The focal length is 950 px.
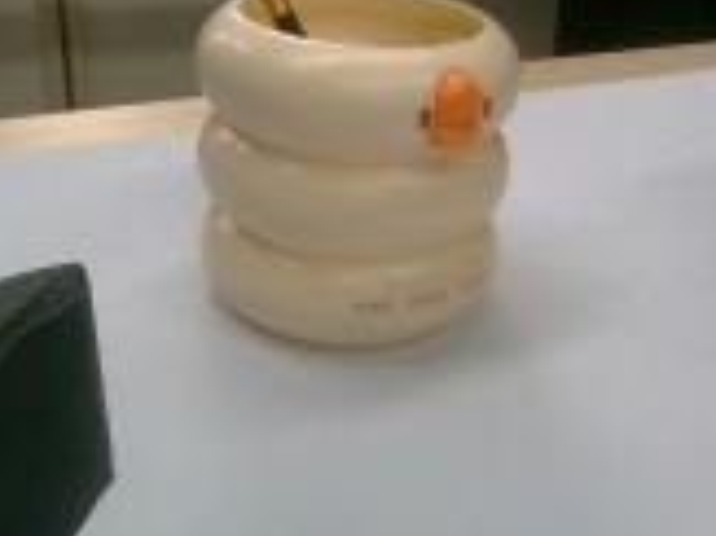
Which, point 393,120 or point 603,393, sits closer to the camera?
point 393,120

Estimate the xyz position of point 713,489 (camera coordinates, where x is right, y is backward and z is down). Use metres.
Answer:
(0.099, -0.257, 0.062)

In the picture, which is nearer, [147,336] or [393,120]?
[393,120]

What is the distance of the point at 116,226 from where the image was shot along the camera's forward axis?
0.376 metres

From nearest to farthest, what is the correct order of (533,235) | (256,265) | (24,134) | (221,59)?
(221,59)
(256,265)
(533,235)
(24,134)

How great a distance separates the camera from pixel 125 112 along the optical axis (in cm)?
53.9

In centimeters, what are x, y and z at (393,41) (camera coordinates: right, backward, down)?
(1.3, -33.8, -8.1)

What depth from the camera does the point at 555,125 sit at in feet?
1.624

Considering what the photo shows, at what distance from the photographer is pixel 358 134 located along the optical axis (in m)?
0.267

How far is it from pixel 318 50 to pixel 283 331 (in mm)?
92

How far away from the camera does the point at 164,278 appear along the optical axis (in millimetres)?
344

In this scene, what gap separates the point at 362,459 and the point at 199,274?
0.112 metres

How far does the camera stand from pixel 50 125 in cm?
51.5

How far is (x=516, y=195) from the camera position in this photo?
417mm

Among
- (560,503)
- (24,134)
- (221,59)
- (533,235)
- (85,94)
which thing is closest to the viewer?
(560,503)

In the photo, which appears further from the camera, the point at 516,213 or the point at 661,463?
the point at 516,213

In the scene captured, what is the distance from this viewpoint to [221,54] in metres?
0.281

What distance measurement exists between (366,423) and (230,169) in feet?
0.286

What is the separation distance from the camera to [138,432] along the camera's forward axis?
0.272 meters

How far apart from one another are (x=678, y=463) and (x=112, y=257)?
0.210 meters

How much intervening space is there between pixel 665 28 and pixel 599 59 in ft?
3.167

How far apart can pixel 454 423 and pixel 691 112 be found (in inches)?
12.82

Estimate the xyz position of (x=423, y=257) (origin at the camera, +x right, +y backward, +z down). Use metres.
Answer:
(0.021, -0.297, -0.004)
